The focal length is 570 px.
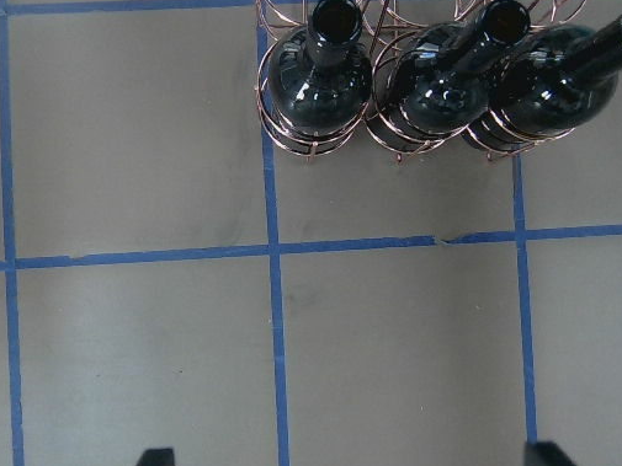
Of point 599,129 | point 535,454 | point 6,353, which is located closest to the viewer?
point 535,454

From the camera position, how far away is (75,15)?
53.6 cm

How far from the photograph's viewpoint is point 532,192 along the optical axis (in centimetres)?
55.2

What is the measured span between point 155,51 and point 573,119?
0.370m

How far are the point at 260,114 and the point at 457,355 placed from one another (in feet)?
0.970

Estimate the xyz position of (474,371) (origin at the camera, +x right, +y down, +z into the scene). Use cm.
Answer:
(15.7, 13.3, 54.3)

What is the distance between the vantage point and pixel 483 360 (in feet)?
1.784

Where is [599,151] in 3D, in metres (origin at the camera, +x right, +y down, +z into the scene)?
(0.281, -0.079, 0.556)

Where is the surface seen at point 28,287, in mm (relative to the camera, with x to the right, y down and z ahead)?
(-261, 50, 525)

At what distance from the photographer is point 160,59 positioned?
0.538 meters

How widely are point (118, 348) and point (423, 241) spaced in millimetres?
303

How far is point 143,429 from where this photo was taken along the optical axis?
526mm

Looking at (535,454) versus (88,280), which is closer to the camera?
(535,454)

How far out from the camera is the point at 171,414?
527 mm

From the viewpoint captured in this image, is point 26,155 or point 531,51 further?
point 26,155

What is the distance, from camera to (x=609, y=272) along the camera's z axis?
553 millimetres

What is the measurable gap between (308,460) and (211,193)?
10.55 inches

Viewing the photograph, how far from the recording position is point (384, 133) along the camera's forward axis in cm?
47.0

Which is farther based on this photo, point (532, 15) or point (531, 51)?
point (532, 15)

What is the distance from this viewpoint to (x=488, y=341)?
0.545 m

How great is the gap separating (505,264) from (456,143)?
4.98 inches

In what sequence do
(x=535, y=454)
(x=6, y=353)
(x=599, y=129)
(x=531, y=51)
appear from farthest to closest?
1. (x=599, y=129)
2. (x=6, y=353)
3. (x=531, y=51)
4. (x=535, y=454)

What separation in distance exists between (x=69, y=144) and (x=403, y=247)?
1.077 feet
